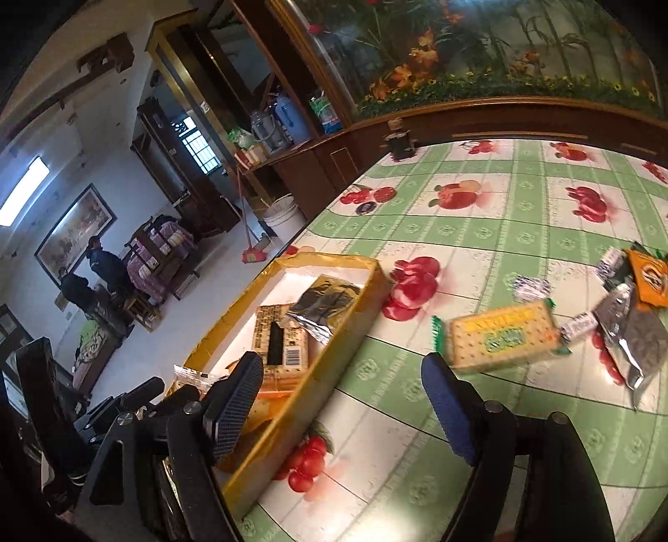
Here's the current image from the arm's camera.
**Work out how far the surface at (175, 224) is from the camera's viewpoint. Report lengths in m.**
About 2.84 meters

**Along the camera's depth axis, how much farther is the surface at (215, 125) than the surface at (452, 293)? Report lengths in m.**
About 1.38 meters

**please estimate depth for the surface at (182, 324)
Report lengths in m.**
About 2.22 meters

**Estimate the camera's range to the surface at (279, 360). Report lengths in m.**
About 0.22 meters

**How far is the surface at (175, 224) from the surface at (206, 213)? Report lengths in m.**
About 0.65 meters

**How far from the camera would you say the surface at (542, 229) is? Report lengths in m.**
About 0.22 meters

